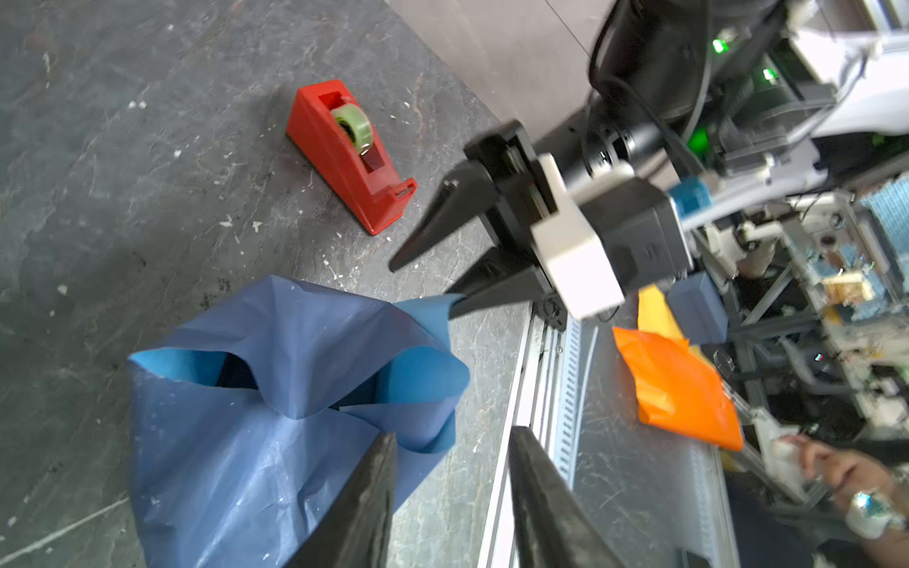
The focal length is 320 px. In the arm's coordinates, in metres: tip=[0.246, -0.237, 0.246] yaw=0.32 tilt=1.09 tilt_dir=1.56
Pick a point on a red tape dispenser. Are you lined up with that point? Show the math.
Red tape dispenser: at (343, 162)
Where the gripper would land, going straight down: (305, 461)
Offset right in the picture ≈ -0.028 m, ignoring height (the point only appears right of the landing spot because of the viewpoint)
Offset up in the picture ≈ 0.264 m
Picture right, in the arm's axes = (cos(yaw), sin(yaw)) = (cos(0.32), sin(0.32)) = (0.949, 0.315)
Picture up, in the arm's axes = (-sin(yaw), cos(yaw)) = (-0.315, 0.949)
Move = offset right · picture right + offset up · picture up = -0.028 · (0.949, 0.315) + 0.264 · (-0.315, 0.949) = (-0.110, 0.242) m
Target = tip + move = (0.246, -0.237) + (-0.110, 0.242) = (0.136, 0.005) m
Length of the move = √((-0.110)² + 0.242²) = 0.266 m
Lined up (within 0.02 m)? 0.266 ≥ 0.02, so no
